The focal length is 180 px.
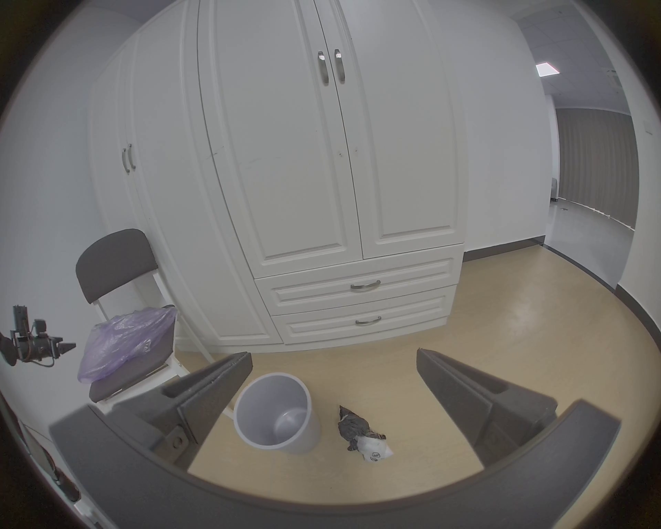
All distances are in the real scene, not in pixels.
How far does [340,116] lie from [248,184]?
1.070 feet

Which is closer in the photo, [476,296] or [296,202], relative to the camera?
[296,202]

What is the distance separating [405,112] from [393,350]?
0.894 m

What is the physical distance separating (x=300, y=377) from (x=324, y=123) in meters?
0.933

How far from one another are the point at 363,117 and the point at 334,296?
58.9 cm

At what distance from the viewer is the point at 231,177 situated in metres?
0.463

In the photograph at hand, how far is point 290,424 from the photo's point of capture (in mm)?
514

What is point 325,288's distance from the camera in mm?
644

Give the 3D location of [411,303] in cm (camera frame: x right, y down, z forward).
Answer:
(33.7, 16.0, 69.0)

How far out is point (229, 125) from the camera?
39.3 cm

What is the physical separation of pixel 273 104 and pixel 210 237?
46.7 centimetres

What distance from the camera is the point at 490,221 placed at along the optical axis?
42.44 inches

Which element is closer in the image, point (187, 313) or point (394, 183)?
point (394, 183)

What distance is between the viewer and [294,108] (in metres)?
0.385

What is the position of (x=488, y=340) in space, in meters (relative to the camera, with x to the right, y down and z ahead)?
(0.742, 0.353, 0.626)

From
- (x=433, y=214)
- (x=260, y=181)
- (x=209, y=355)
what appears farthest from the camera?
(x=209, y=355)

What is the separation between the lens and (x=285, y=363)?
77.7 cm

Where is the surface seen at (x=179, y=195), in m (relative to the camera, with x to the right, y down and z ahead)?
(-0.515, -0.236, 0.473)

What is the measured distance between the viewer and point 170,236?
1.759 ft

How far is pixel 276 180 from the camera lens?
47.8cm

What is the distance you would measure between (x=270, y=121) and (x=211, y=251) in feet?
1.539

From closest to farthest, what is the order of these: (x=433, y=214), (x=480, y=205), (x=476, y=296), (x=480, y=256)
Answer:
(x=433, y=214)
(x=476, y=296)
(x=480, y=205)
(x=480, y=256)
